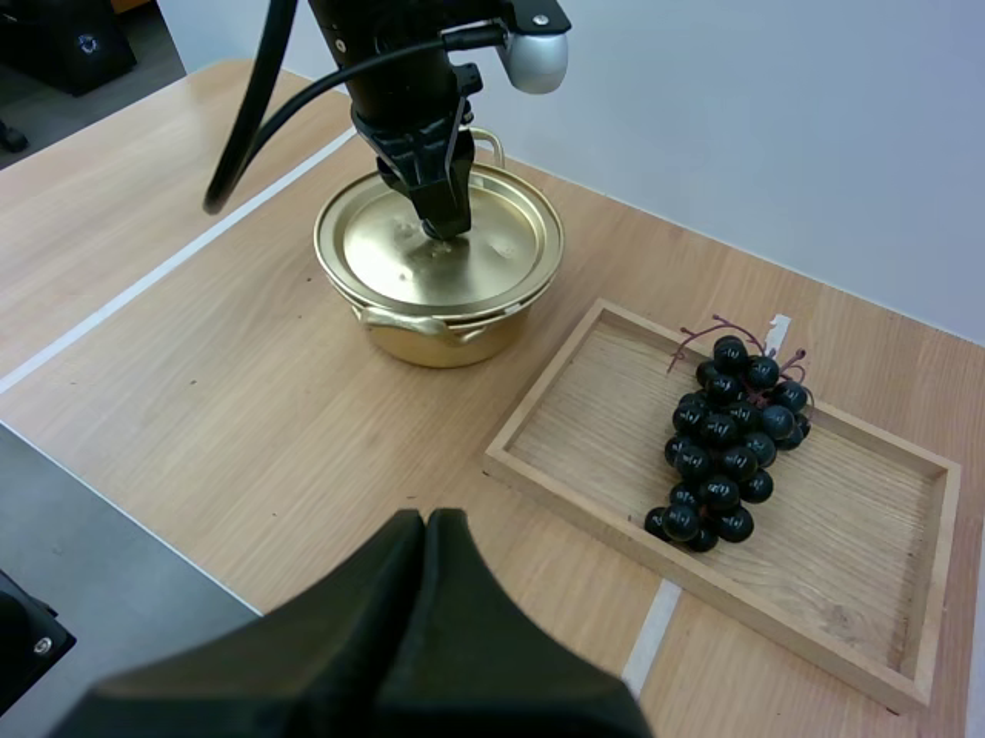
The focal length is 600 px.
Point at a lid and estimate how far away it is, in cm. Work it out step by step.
Location: (377, 254)
Edges: (318, 257), (562, 232)
Apparent size = sqrt((562 - 318)^2 + (257 - 232)^2) = 245 px
True size ≈ 16.6 cm
Distance = focal length * true size / apparent size = 600 * 16.6 / 245 = 40.7 cm
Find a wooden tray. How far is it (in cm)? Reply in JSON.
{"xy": [839, 575], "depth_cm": 34.5}
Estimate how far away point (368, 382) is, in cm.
42.2
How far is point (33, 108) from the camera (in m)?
1.795
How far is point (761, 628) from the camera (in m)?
0.327
